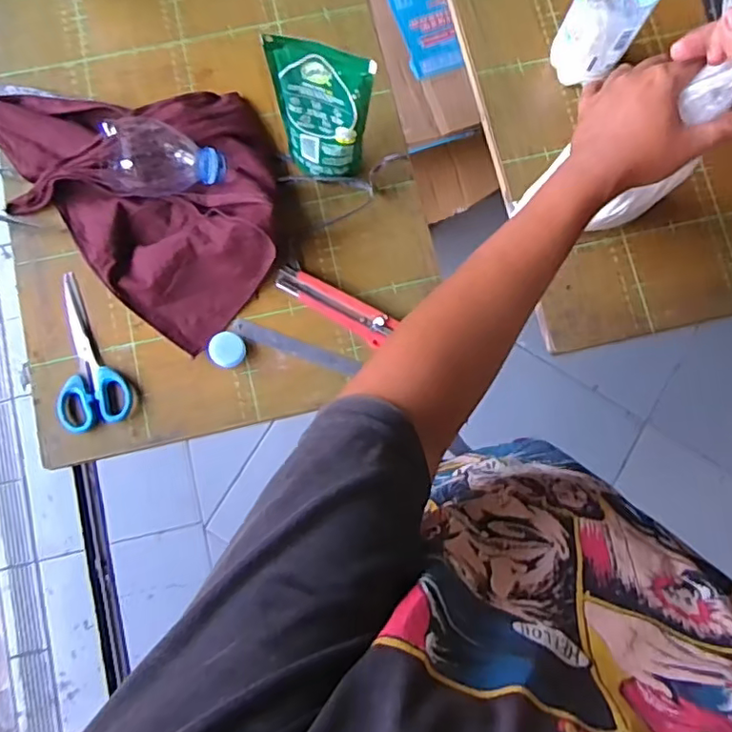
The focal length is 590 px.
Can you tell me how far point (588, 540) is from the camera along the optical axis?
14.32 inches

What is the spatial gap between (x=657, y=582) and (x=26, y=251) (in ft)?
1.927

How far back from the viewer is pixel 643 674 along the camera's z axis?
280 mm

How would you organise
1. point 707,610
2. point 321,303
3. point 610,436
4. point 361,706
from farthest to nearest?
point 610,436
point 321,303
point 707,610
point 361,706

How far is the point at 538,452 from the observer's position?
0.496 meters

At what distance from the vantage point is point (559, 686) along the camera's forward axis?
243 mm

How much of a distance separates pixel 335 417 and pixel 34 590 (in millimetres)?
1352

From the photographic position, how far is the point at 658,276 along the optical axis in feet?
1.905

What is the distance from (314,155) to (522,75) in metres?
0.246

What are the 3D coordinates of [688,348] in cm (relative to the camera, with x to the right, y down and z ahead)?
(80.3, -4.4, 146.5)

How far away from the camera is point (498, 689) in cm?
23.0

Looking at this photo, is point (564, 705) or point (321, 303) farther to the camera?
point (321, 303)

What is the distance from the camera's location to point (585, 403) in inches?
58.58

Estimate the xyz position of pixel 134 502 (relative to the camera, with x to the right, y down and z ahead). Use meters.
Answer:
(-0.553, 0.327, 1.408)

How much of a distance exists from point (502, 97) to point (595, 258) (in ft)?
0.631

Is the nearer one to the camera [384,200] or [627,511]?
[627,511]

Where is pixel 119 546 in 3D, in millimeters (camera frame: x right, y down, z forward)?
(-583, 427, 1392)

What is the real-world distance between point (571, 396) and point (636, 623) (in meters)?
1.233

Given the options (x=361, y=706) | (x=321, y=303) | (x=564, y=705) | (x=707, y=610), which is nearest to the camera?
(x=361, y=706)

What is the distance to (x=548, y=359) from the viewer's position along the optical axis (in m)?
1.463

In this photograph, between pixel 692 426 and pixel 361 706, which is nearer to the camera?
pixel 361 706

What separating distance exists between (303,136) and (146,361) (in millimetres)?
253

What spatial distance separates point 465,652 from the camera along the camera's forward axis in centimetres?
25.2
